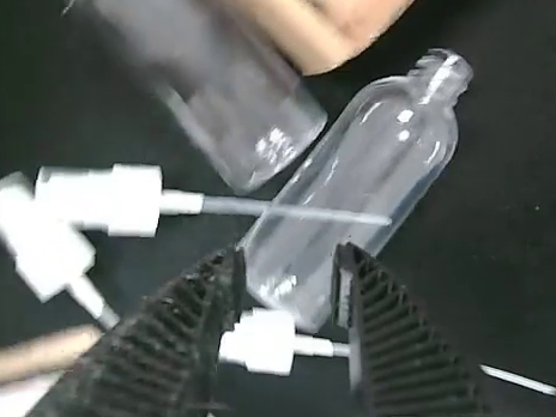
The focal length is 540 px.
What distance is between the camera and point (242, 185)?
19.3 centimetres

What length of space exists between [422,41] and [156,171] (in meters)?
0.115

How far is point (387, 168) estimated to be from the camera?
0.672ft

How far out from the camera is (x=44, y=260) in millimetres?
198

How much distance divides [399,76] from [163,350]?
5.97 inches

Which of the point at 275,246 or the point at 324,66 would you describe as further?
the point at 275,246

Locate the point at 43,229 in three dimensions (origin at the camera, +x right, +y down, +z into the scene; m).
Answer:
(-0.084, 0.007, 0.198)

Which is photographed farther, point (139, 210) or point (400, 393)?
point (139, 210)

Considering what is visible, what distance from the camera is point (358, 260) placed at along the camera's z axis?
12.9 centimetres

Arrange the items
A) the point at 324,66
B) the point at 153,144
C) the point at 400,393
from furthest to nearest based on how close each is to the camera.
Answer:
the point at 153,144
the point at 324,66
the point at 400,393

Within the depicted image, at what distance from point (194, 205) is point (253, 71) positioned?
60 mm

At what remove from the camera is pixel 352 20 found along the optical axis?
20.0cm

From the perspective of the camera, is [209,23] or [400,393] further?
[209,23]

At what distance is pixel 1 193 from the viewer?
7.76 inches

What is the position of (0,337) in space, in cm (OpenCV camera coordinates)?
(-10.8, 5.0, 21.7)

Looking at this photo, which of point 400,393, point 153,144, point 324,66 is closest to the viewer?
point 400,393

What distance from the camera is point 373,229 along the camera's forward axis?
21.4 centimetres

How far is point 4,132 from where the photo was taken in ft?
0.655

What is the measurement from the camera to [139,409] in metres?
0.087

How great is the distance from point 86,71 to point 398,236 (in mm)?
140

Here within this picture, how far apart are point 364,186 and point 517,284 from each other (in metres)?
0.092

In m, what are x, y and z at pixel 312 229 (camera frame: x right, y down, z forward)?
(0.013, 0.008, 0.214)

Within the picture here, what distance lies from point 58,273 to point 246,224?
71mm
